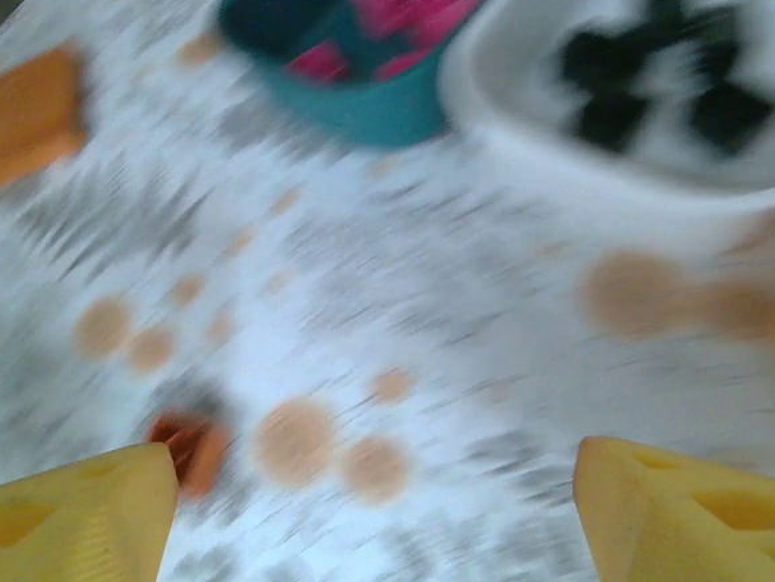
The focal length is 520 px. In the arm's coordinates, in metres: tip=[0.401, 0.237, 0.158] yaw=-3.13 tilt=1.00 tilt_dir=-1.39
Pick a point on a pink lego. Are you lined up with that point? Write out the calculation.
Pink lego: at (322, 62)
Where the gripper would land if lowered straight down: (462, 527)
Offset right in the picture ≈ -0.057 m
Offset up in the picture ≈ 0.268 m
Picture right, in the arm's axes = (cos(yaw), sin(yaw)) = (cos(-3.13), sin(-3.13)) = (-1.000, -0.012)
Picture up, in the arm's axes = (-sin(yaw), cos(yaw)) = (0.012, -1.000)
Move = offset right · picture right + offset up · picture up = -0.057 · (-1.000, -0.012) + 0.268 · (0.012, -1.000) = (0.060, -0.267) m
New position = tip + move = (0.401, 0.237) + (0.060, -0.267) = (0.461, -0.030) m
Distance to move = √(0.060² + (-0.267)²) = 0.274 m
Lined up (within 0.02 m)? 0.274 ≥ 0.02, so no
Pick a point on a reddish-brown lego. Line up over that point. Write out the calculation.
Reddish-brown lego: at (195, 441)
Where the gripper would land if lowered straight down: (462, 527)
Offset right in the picture ≈ -0.116 m
Offset up in the picture ≈ 0.038 m
Picture right, in the arm's axes = (cos(yaw), sin(yaw)) = (cos(-3.13), sin(-3.13)) = (-1.000, -0.012)
Picture up, in the arm's axes = (-sin(yaw), cos(yaw)) = (0.012, -1.000)
Move = offset right · picture right + offset up · picture up = -0.116 · (-1.000, -0.012) + 0.038 · (0.012, -1.000) = (0.116, -0.037) m
New position = tip + move = (0.401, 0.237) + (0.116, -0.037) = (0.517, 0.200) m
Distance to move = √(0.116² + (-0.037)²) = 0.122 m
Lined up before moving (within 0.02 m)? 0.122 ≥ 0.02, so no
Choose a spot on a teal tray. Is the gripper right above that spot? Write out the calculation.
Teal tray: at (287, 4)
Where the gripper would land if lowered straight down: (462, 527)
Offset right in the picture ≈ -0.080 m
Offset up in the picture ≈ 0.323 m
Picture right, in the arm's axes = (cos(yaw), sin(yaw)) = (cos(-3.13), sin(-3.13)) = (-1.000, -0.012)
Picture up, in the arm's axes = (-sin(yaw), cos(yaw)) = (0.012, -1.000)
Move = offset right · picture right + offset up · picture up = -0.080 · (-1.000, -0.012) + 0.323 · (0.012, -1.000) = (0.084, -0.322) m
New position = tip + move = (0.401, 0.237) + (0.084, -0.322) = (0.485, -0.085) m
Distance to move = √(0.084² + (-0.322)²) = 0.333 m
Lined up (within 0.02 m)? 0.333 ≥ 0.02, so no
